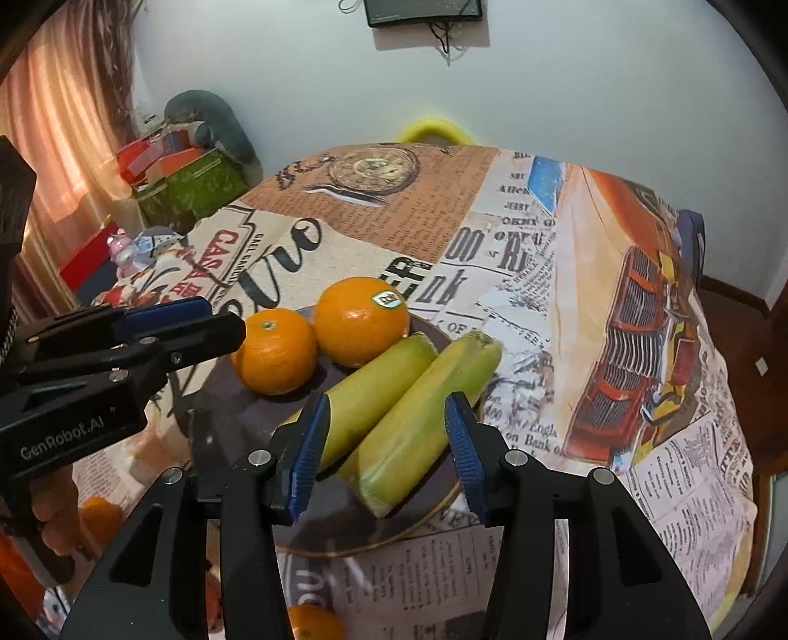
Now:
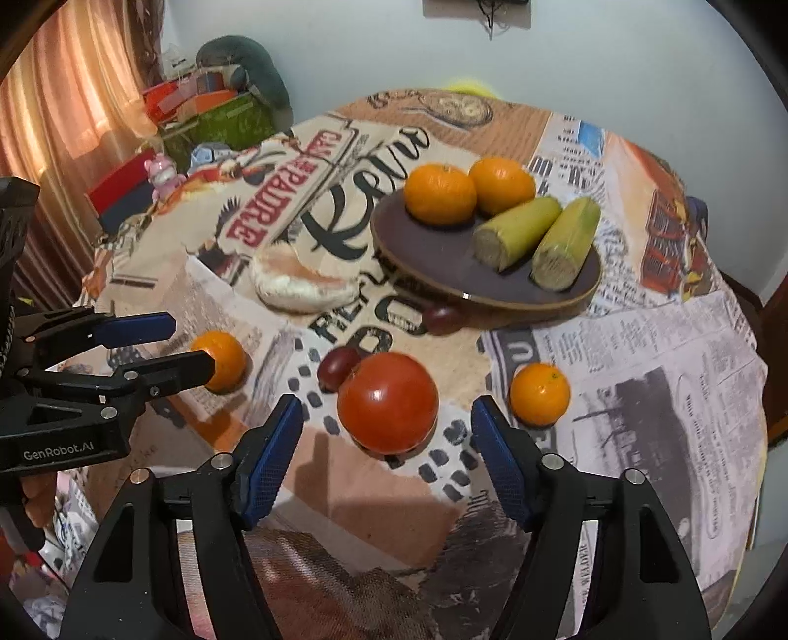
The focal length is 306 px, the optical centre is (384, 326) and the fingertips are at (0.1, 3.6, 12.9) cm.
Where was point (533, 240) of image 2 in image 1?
[354, 437]
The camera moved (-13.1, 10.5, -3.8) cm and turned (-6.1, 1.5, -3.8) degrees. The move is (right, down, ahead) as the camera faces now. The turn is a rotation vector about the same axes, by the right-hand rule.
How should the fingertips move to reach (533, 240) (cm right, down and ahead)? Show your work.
In image 1: (354, 437)
Lens distortion: too large to triangulate
Estimated depth: about 19.7 cm
Right of the camera: about 10.8 cm
Down from the camera: about -6.3 cm
From the fingertips = (right, down, depth) - fingertips = (10.8, -6.3, 19.7) - (0.1, 3.6, 12.9) = (10.7, -9.9, 6.8) cm
Between the fingers? no
